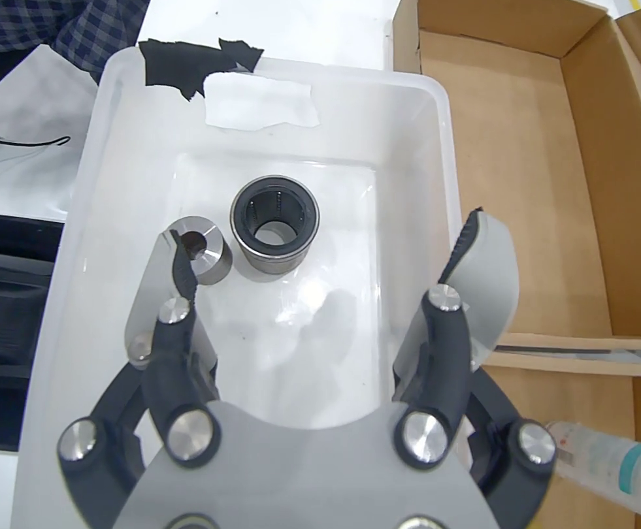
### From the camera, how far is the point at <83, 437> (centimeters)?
7cm

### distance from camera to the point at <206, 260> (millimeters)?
189mm

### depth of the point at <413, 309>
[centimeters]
20cm

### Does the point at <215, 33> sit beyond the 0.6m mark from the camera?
no

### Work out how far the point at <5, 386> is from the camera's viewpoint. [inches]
19in

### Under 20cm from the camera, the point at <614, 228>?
no

